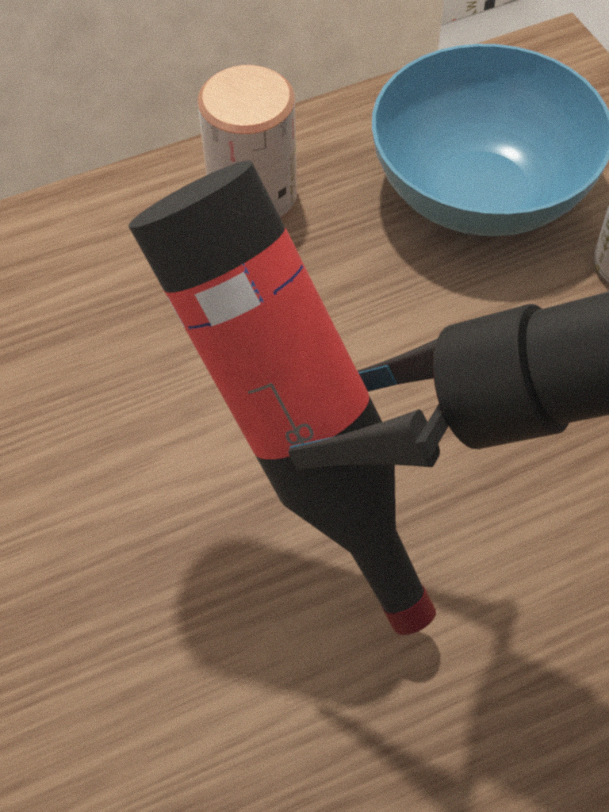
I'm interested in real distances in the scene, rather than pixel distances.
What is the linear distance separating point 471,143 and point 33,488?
47.1 centimetres

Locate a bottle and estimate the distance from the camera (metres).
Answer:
(280, 367), 0.616 metres

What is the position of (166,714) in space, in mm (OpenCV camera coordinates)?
(-87, 195, 716)

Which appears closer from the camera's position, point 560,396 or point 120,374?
point 560,396

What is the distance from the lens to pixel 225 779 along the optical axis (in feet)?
2.277

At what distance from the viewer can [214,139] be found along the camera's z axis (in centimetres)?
86.3

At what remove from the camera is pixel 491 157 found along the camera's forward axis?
970 mm

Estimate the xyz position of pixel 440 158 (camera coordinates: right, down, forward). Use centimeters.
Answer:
(11.6, -21.1, 96.9)

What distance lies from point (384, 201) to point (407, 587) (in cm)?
37.9

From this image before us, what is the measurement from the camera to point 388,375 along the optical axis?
0.676 m

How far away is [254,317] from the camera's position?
606 mm

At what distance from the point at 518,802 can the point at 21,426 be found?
16.99 inches

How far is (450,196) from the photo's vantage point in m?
0.947

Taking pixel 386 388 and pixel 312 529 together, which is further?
pixel 386 388

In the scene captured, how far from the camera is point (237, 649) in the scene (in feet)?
2.426

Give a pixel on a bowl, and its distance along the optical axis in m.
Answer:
(490, 137), 0.978 m

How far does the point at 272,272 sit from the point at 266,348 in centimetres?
4.1

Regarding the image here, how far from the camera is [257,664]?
2.407 ft
